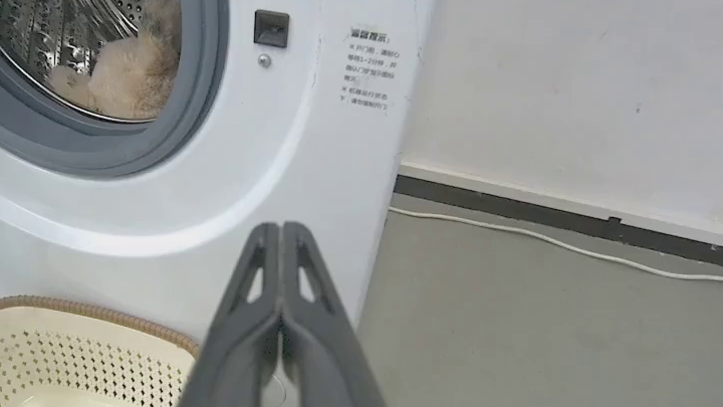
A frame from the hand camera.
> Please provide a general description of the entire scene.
A white front-loading washing machine stands on a grey floor beside a white wall, with a fluffy, light brown item inside its drum. A cream-coloured perforated basket is at the lower left, and a white cable runs along the floor near the dark baseboard. A grey gripper extends into view from the bottom of the image.
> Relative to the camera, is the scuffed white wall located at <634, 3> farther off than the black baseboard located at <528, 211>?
no
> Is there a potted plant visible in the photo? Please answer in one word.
No
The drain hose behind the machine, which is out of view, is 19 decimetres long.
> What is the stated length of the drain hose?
The drain hose is stated to be 19 decimetres long.
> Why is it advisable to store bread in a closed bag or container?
Storing bread in a closed bag or container helps to prevent it from drying out.
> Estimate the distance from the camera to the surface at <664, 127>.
842 millimeters
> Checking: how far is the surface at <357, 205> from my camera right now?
358 millimeters
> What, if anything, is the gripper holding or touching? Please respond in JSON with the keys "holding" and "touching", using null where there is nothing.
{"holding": null, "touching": null}
